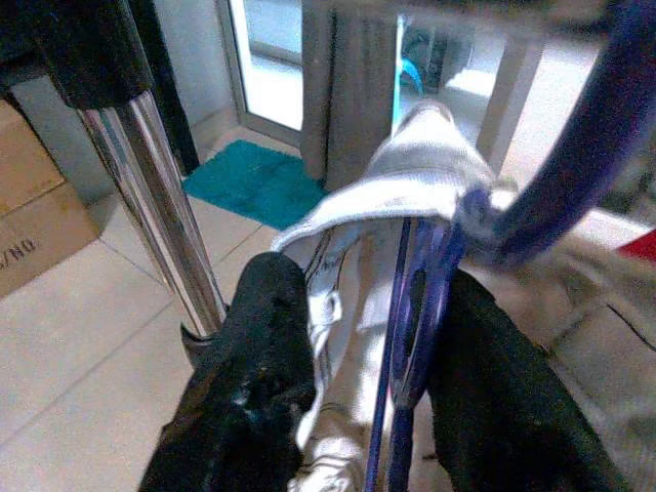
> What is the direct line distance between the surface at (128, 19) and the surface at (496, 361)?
About 12.8 cm apart.
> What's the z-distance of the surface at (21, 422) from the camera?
Maybe 90.2 cm.
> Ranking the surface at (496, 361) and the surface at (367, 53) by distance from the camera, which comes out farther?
Probably the surface at (367, 53).
